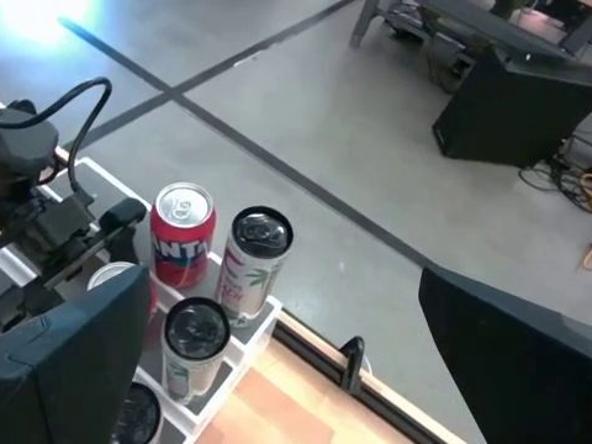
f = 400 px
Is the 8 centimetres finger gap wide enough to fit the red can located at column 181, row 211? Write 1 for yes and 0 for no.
1
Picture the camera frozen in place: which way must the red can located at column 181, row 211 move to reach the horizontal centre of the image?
Right
